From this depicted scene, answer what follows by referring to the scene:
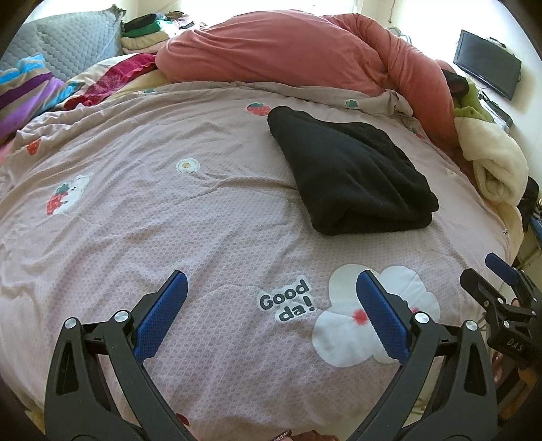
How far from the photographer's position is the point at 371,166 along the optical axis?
220mm

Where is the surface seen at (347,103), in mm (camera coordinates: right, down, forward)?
(206, -305, 477)

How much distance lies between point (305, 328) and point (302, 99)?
0.54 meters

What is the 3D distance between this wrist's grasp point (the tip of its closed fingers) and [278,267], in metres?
0.05

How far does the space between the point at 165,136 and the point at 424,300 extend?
437 mm

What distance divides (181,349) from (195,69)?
2.090ft

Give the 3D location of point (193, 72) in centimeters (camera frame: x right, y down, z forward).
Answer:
(-22.3, -41.5, 46.6)

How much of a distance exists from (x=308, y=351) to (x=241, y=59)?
1.996 feet

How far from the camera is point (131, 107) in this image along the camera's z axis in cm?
34.1

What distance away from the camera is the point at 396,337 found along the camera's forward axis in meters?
0.06

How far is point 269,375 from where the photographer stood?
116mm

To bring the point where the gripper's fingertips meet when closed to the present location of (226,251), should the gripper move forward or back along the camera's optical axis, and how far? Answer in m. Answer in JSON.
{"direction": "forward", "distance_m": 0.053}

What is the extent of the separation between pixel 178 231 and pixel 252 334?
118 millimetres

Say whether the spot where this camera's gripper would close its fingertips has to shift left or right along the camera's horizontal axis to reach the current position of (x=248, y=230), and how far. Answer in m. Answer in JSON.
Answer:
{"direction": "left", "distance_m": 0.022}

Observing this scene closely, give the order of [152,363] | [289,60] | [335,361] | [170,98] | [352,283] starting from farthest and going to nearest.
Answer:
[289,60], [170,98], [352,283], [335,361], [152,363]

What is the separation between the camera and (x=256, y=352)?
12.7 cm

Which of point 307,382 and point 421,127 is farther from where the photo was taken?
point 421,127

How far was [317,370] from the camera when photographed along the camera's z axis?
0.402 ft

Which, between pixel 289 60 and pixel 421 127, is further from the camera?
pixel 421 127

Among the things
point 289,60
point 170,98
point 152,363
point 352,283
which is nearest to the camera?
point 152,363

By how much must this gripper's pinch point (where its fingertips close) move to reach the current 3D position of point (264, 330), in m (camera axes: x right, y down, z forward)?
(-0.004, 0.050, 0.008)

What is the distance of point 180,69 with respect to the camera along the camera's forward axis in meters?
0.46

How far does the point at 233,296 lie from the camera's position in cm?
15.4

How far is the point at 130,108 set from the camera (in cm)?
34.0

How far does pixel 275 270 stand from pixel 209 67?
567 mm

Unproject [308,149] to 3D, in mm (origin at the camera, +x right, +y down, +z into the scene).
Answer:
(44, -79, 233)

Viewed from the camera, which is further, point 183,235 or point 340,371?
point 183,235
